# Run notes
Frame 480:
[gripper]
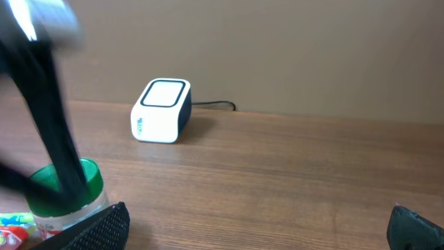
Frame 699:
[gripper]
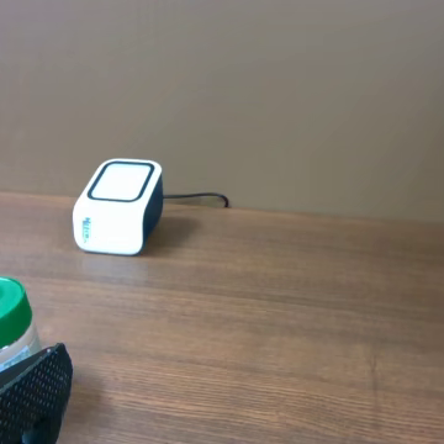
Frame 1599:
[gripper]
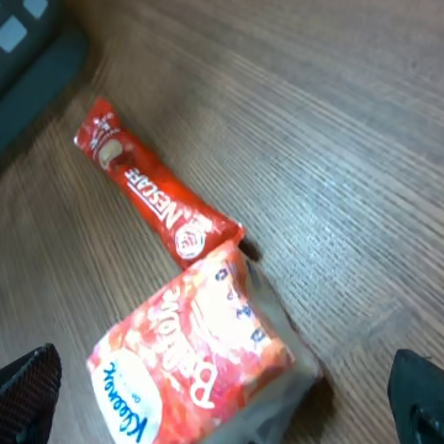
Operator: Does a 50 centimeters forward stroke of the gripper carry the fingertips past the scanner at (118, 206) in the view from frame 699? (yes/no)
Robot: Yes
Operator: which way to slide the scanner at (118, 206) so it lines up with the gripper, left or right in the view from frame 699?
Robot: right
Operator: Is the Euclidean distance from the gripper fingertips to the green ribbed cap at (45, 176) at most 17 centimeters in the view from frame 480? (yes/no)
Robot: No
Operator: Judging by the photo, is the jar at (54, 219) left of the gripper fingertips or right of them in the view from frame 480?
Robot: left
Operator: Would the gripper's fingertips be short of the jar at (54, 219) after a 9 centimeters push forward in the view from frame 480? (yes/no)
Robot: Yes
